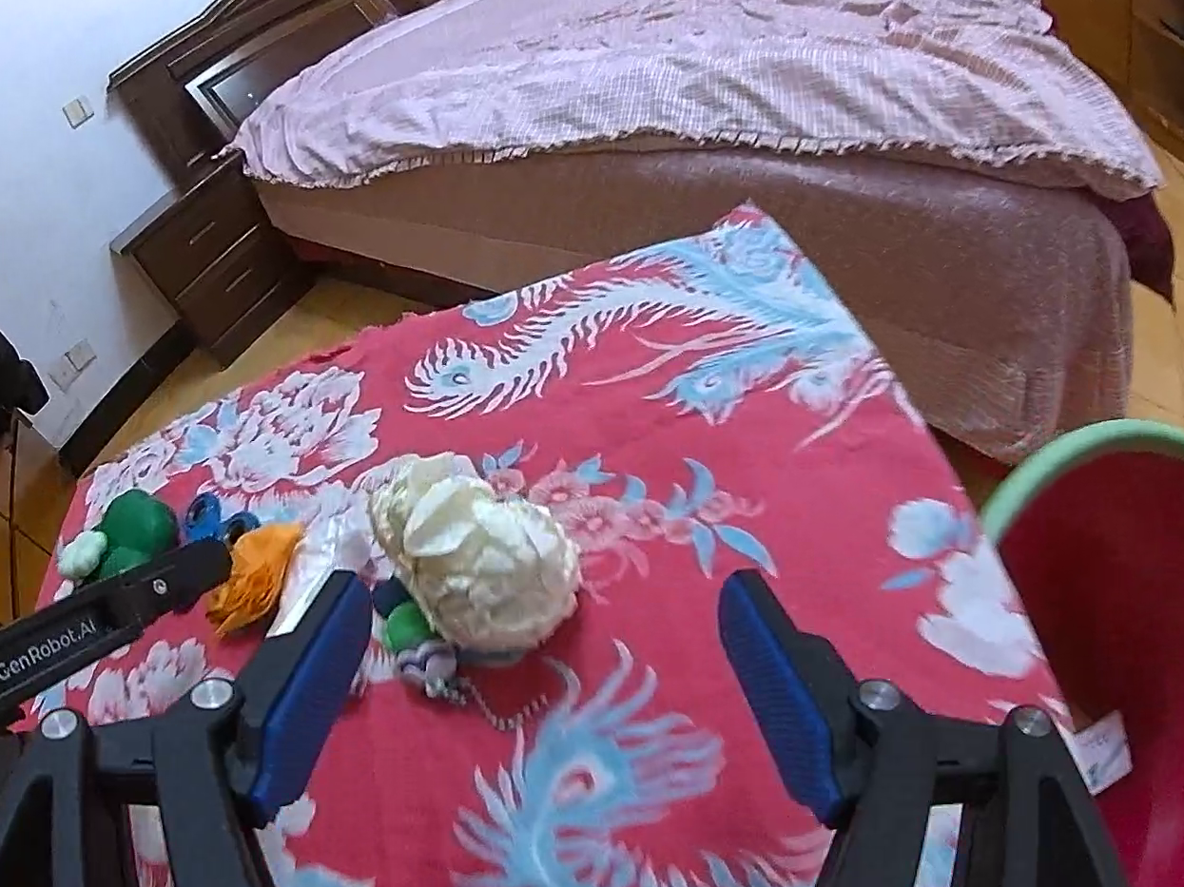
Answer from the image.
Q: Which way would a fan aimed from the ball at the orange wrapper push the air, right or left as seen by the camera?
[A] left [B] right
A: [A]
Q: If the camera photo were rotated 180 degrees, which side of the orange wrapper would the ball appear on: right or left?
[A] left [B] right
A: [A]
